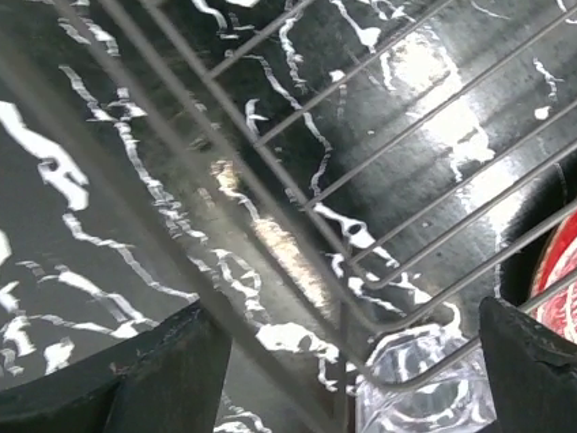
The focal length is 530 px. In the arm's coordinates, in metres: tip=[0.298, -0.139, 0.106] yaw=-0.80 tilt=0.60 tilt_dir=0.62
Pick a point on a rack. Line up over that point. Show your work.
Rack: pixel (7, 60)
Where the gripper would land: (340, 221)
Offset right in the image: about -0.131 m
Offset up in the image: about 0.067 m
Image right, in the arm's axes = (cos(yaw), sin(yaw)) = (cos(-0.80), sin(-0.80)) = (0.697, -0.717)
Image up, in the arm's axes = (-sin(yaw), cos(yaw)) = (0.717, 0.697)
Move = offset right * image right + offset up * image up = -0.131 * (0.697, -0.717) + 0.067 * (0.717, 0.697) = (-0.043, 0.141) m
Goal = tip + move = (0.298, -0.139) + (-0.043, 0.141) = (0.255, 0.002) m
Length of the move = sqrt((-0.043)^2 + 0.141^2) = 0.147 m
Lined up before moving (within 0.02 m)? 0.147 >= 0.02, so no
